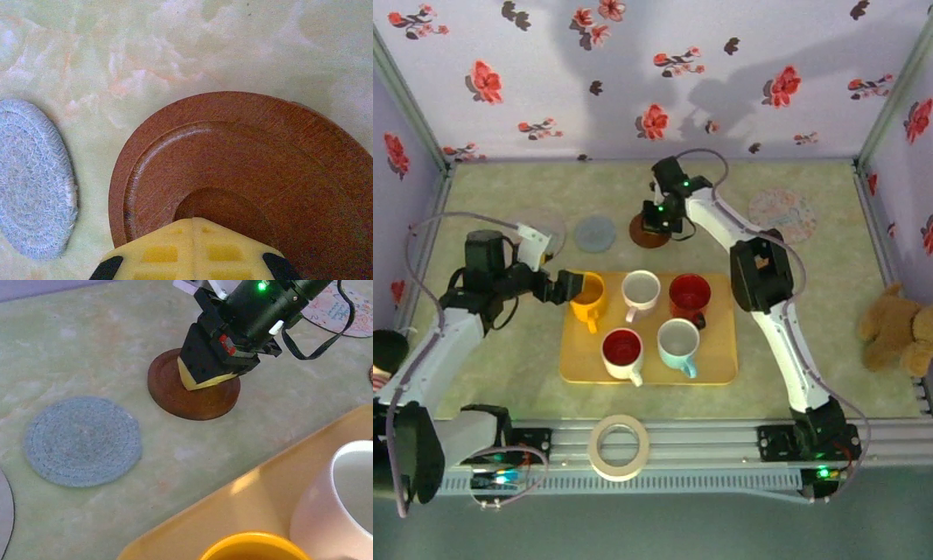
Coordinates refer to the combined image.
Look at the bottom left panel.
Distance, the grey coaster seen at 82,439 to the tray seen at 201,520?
13.7 cm

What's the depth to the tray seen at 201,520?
27.5 cm

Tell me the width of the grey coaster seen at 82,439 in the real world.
10.6 cm

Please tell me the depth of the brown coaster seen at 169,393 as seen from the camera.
33.8 cm

